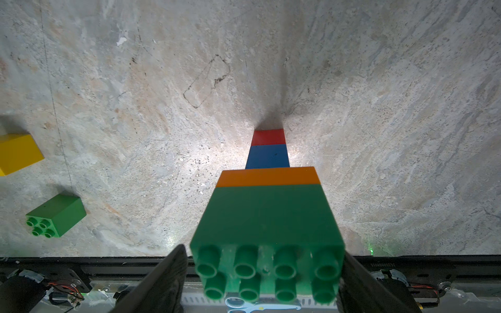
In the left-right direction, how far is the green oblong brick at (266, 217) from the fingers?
right: 5 mm

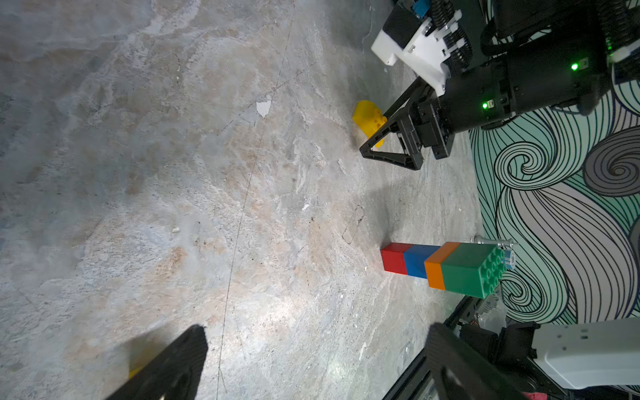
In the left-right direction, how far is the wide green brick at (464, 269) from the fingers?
right: 159 mm

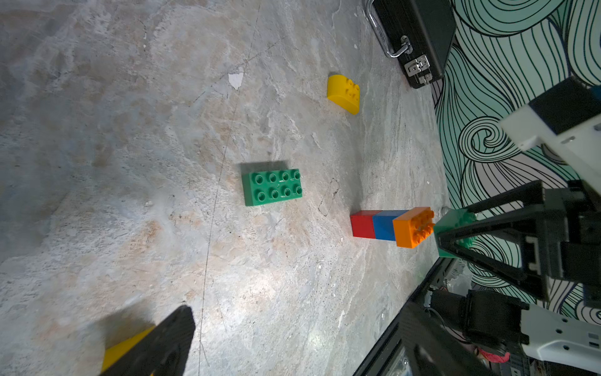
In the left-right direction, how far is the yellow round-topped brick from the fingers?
right: 69 mm

